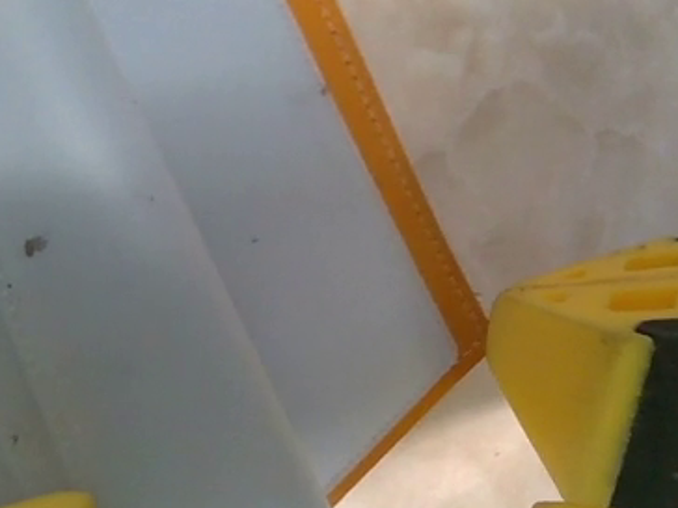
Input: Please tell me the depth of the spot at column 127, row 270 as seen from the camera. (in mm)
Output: 92
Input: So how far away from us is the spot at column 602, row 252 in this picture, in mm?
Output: 186
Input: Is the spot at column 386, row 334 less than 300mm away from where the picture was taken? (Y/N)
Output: Y.
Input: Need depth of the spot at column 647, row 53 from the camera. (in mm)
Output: 202
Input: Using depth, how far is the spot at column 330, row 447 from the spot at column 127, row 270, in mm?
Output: 56
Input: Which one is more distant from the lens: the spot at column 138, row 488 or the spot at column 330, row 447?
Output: spot at column 330, row 447
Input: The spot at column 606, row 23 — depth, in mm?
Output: 192
